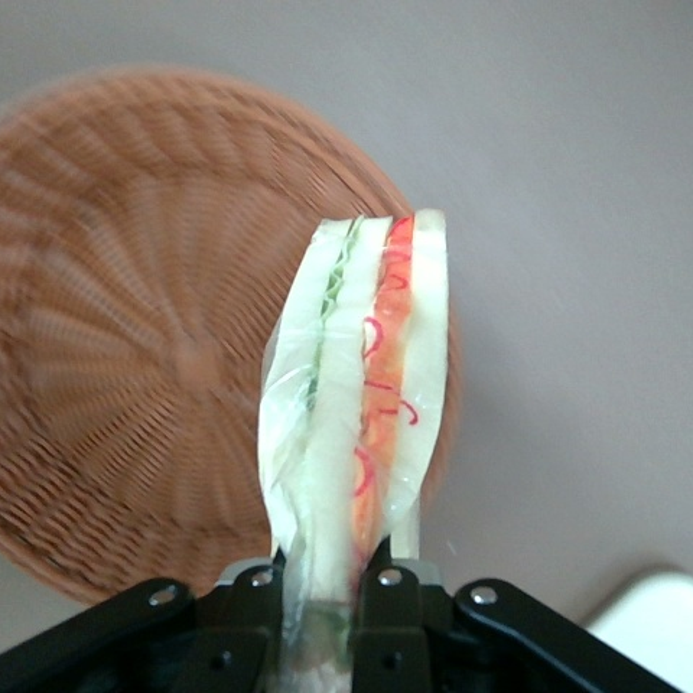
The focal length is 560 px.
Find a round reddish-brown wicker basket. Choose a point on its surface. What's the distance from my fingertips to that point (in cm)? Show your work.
Where the fingertips would meet: pixel (343, 533), depth ~ 16.3 cm
Round reddish-brown wicker basket: pixel (113, 238), depth ~ 31.9 cm
Forward = object depth - fingertip depth = 31.9 - 16.3 = 15.6 cm
Right of the fingertips ~ -14.4 cm
Down from the fingertips ~ -11.8 cm
Distance = sqrt(forward**2 + right**2 + down**2) = sqrt(15.6**2 + (-14.4)**2 + (-11.8)**2) = 24.3 cm
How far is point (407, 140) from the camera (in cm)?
31.6
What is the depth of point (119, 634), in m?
0.097
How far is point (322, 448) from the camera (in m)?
0.132
